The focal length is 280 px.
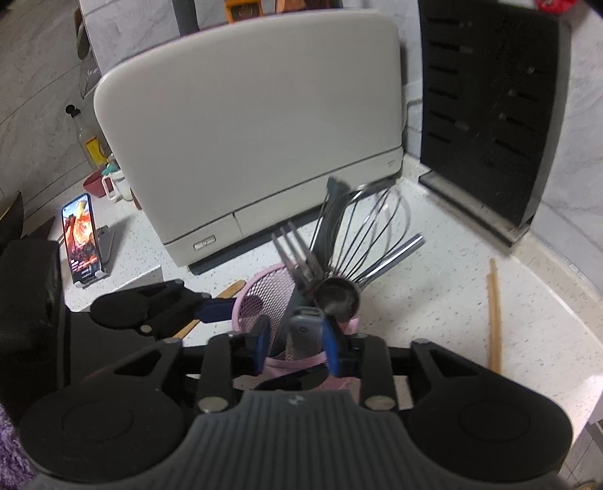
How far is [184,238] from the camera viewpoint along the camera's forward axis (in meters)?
0.326

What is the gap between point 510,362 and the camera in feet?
0.680

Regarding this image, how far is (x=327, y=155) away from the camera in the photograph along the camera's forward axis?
354 mm

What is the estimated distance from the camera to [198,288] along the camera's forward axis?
346mm

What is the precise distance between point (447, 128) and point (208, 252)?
331 mm

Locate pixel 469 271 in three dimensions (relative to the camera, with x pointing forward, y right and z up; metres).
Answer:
(0.295, 0.200, -0.030)

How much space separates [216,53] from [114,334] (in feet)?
0.825

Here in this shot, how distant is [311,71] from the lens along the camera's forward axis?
0.274 meters

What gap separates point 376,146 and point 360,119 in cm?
5.5

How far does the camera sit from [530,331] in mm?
221

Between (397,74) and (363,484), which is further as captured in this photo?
(397,74)

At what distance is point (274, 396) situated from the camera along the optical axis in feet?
0.190

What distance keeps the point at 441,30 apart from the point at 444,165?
16.4 cm

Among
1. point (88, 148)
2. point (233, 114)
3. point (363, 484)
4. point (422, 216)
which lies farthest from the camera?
point (88, 148)

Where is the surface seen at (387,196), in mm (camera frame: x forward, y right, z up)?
(420, 132, 76)

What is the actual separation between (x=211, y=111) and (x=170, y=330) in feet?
0.686

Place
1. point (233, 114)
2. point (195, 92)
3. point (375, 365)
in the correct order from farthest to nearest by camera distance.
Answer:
point (233, 114), point (195, 92), point (375, 365)

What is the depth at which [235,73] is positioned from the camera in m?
0.239

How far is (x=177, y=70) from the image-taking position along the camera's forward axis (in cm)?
21.1

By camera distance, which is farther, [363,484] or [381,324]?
[381,324]

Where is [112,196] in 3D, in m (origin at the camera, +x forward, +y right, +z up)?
(0.609, -0.486, 0.131)

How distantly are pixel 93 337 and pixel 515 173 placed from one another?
365 mm

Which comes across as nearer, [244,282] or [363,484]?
[363,484]
